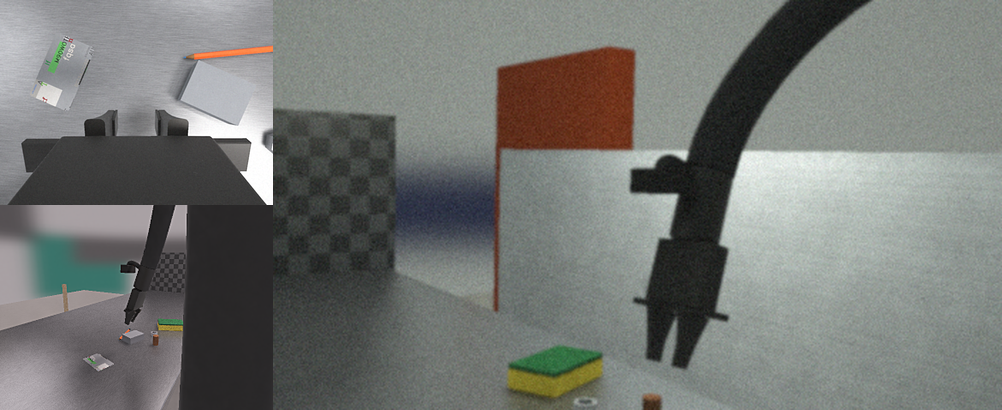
depth at the card @ [62, 72] ... 10.0 inches
the pencil @ [230, 52] depth value ... 9.5 inches
depth at the block @ [217, 93] ... 8.8 inches
est. distance the pencil @ [230, 52] to the spot at [115, 2] ... 6.1 inches
the spot at [47, 100] range from camera ... 10.0 inches
